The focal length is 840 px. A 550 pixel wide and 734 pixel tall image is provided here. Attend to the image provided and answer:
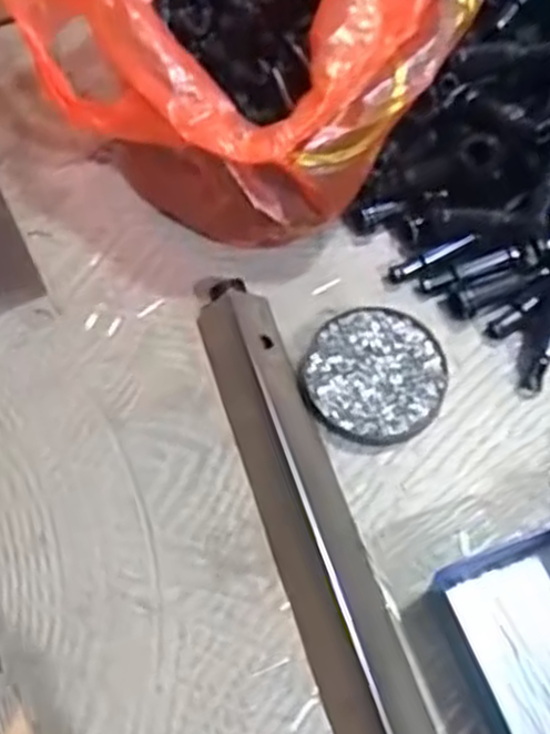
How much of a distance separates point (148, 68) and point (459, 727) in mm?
390

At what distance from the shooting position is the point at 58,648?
0.480 metres

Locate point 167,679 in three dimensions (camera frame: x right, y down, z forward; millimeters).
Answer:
(-57, 163, 469)

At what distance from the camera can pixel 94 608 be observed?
0.487 m

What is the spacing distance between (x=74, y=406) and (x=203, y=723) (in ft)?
0.643

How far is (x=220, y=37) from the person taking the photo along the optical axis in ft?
1.934

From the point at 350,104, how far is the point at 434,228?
0.107 metres

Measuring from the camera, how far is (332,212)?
0.535 m

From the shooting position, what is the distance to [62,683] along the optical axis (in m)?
0.473

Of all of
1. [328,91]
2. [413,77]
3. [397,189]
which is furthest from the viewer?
[397,189]

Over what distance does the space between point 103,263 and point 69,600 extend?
221 mm

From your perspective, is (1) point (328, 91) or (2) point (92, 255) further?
(2) point (92, 255)

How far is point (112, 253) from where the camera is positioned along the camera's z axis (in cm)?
58.3

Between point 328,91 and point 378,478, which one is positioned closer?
point 328,91

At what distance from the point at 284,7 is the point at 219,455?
319mm

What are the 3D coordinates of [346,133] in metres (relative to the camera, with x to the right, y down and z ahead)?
(0.042, -0.137, 0.483)

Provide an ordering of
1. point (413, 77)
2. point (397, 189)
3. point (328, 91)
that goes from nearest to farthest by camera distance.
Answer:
1. point (328, 91)
2. point (413, 77)
3. point (397, 189)

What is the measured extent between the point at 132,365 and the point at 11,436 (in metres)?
0.087

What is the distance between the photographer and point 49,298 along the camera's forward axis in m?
0.568

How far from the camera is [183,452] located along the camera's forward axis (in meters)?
0.518

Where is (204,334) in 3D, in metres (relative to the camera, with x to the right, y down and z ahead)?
(-0.046, -0.022, 0.546)

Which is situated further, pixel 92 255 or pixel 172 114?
pixel 92 255

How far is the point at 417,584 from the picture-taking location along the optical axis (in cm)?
48.2
